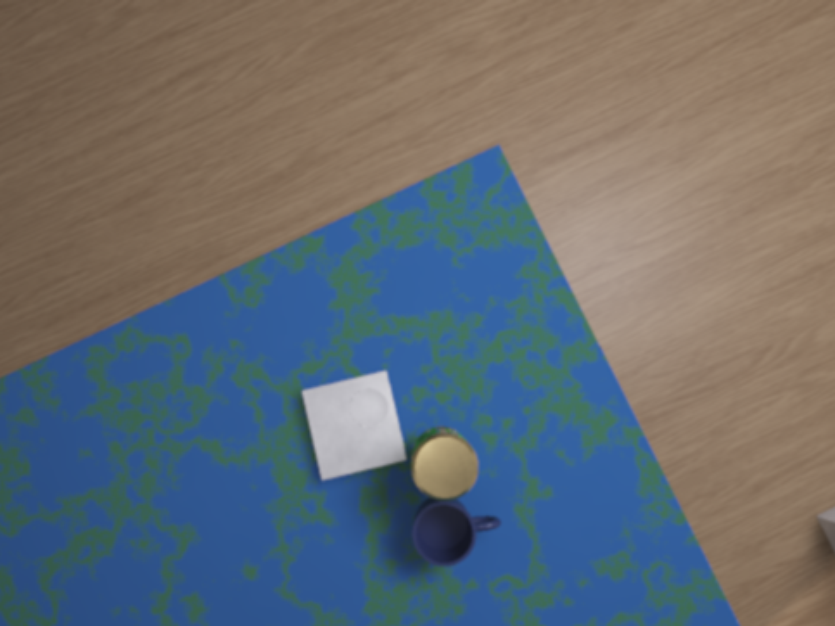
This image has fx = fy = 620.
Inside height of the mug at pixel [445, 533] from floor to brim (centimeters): 5.1
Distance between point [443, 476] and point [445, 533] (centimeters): 13.3
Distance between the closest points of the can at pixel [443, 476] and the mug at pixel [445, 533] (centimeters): 0.9
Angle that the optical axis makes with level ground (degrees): 84
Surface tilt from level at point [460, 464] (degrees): 0
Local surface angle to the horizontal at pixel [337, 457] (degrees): 0
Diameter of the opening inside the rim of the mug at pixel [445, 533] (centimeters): 6.6
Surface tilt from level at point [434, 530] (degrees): 0
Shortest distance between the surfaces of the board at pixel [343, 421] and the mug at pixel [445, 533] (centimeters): 5.6
